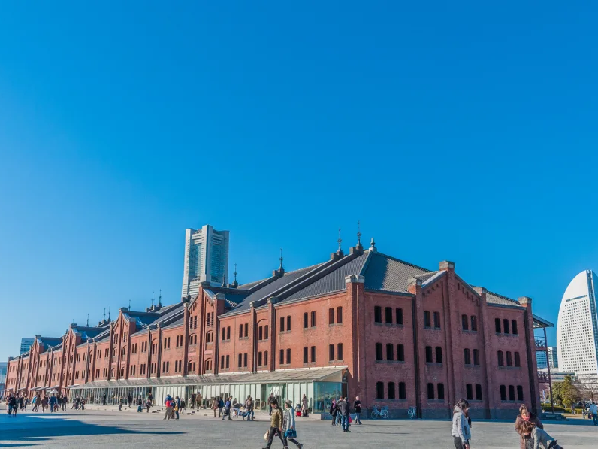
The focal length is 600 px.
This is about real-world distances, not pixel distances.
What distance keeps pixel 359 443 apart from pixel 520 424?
10.8m

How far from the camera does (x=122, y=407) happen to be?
7049 cm

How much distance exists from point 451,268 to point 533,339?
12.1 meters

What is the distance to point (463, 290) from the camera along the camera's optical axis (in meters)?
54.3

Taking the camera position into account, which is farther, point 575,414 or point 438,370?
point 575,414

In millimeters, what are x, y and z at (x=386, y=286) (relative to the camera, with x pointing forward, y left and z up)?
(51371, -7504, -5304)

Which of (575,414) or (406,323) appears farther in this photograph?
(575,414)

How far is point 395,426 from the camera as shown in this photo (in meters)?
36.0

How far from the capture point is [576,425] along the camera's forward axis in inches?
1664

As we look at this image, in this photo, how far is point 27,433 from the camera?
26524 millimetres

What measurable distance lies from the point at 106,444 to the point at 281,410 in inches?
273

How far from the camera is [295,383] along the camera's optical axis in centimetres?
4737

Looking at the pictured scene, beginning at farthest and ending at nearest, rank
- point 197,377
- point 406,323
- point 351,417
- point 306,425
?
point 197,377, point 406,323, point 351,417, point 306,425

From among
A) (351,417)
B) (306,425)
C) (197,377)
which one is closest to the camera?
(306,425)

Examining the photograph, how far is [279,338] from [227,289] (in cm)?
1699

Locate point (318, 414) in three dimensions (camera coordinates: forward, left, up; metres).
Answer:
(44.76, -1.43, -14.20)

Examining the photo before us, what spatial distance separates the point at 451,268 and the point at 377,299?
937cm

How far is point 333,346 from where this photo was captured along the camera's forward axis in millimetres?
49347

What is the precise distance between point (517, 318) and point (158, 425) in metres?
37.5

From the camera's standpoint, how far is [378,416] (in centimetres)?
4550

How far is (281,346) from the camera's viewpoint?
54.9 m

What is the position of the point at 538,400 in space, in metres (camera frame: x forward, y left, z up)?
(56.73, -22.70, -16.70)

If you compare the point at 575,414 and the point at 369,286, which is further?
the point at 575,414
